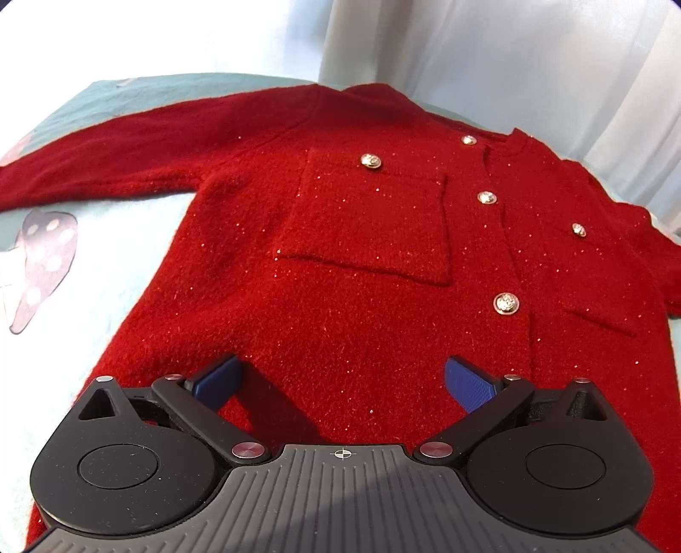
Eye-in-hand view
[request] Quick one: depth of the surface at x=274, y=429?
[reply] It's roughly 13.7 centimetres from the lens.
[request] For this image, is the camera closer to the surface at x=469, y=198 or not, when compared with the surface at x=544, y=309?
[reply] No.
[request] Report the depth value at the surface at x=506, y=244.
[reply] Looks like 22.8 centimetres.
[request] Between the surface at x=476, y=193 and the surface at x=554, y=335, which is nearer the lens?
[reply] The nearer one is the surface at x=554, y=335.
[request] Compute the depth of the surface at x=538, y=253 in camera coordinates.
[reply] Approximately 22.8 centimetres.
